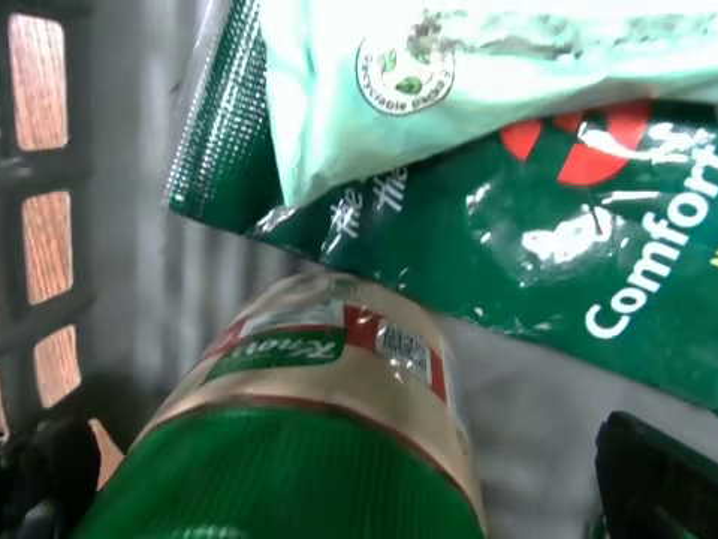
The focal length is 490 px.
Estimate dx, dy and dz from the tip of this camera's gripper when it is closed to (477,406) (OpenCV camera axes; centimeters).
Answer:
(3.6, 0.5, 4.2)

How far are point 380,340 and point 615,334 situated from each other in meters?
0.060

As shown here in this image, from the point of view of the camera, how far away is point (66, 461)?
81 millimetres

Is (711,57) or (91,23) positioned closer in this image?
(711,57)

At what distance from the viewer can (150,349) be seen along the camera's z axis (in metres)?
0.141

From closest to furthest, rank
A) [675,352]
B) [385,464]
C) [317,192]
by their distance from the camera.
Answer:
[385,464], [317,192], [675,352]

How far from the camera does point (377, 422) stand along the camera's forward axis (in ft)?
0.230

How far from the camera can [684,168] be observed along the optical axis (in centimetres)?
10.0

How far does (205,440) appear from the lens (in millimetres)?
64

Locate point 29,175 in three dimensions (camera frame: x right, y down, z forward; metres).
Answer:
(-0.068, -0.019, 0.098)

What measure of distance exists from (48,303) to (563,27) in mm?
117

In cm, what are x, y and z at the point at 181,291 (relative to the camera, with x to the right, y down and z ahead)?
(-5.0, 0.6, 13.5)

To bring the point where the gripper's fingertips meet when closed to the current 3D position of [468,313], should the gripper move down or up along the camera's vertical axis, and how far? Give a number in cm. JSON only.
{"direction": "up", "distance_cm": 2.3}

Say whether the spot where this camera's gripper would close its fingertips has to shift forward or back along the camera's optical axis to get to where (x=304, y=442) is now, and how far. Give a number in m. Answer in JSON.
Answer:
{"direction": "back", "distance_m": 0.032}

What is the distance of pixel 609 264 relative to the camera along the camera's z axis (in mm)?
108

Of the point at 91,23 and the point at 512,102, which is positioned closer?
the point at 512,102

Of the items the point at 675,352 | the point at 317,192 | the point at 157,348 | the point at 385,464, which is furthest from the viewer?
the point at 157,348

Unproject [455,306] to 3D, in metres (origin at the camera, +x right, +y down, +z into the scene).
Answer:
(0.024, 0.009, 0.120)

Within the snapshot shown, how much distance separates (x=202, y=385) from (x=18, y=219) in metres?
0.056

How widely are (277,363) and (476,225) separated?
5.7 centimetres

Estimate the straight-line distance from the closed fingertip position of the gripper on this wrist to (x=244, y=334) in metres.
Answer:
0.029

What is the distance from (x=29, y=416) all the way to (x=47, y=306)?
2.7 cm

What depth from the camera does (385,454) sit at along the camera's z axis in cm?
6.6

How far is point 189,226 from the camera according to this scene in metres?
0.128

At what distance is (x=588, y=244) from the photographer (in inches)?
4.26

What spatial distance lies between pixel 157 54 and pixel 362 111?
0.202 feet

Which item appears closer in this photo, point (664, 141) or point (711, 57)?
point (711, 57)
